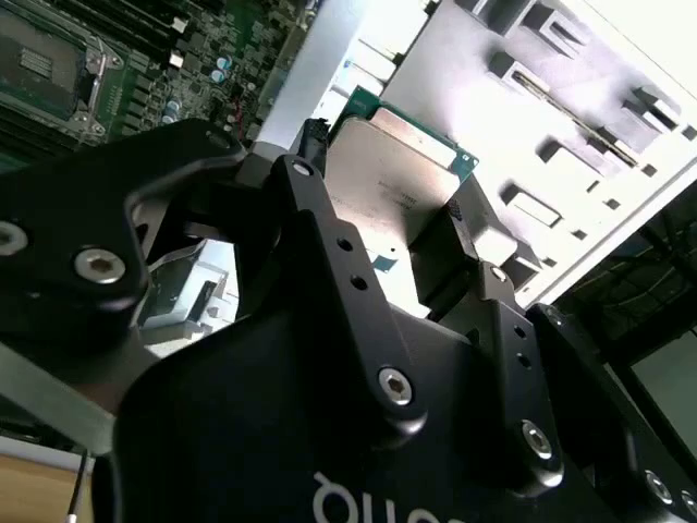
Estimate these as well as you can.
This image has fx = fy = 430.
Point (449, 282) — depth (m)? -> 0.136 meters
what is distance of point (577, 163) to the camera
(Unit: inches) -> 13.9 inches
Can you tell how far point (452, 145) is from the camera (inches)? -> 5.4 inches
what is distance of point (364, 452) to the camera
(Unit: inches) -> 2.5 inches
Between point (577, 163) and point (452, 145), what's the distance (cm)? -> 27.0 centimeters
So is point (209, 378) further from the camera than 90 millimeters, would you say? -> no
